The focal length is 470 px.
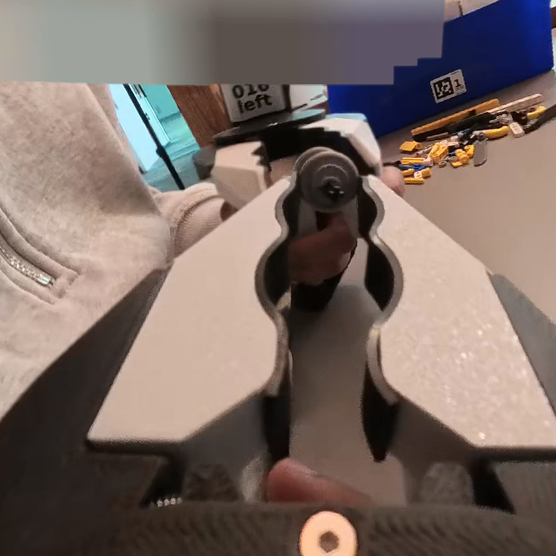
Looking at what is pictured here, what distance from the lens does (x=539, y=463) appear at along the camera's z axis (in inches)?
2.42

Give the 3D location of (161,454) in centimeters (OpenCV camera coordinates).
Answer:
(-1.5, 2.3, 6.8)

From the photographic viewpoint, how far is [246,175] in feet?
0.626

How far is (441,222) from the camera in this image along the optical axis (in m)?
0.342

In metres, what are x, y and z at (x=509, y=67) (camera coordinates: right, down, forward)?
(0.288, -0.261, 0.518)

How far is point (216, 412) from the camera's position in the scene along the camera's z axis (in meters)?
0.071

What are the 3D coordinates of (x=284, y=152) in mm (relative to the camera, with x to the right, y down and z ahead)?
(6, -77, 272)

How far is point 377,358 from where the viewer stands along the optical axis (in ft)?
0.252

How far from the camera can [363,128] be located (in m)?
0.224

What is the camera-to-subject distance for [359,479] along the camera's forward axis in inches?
8.12

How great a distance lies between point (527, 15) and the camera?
1.567 ft

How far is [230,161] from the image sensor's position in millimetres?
216
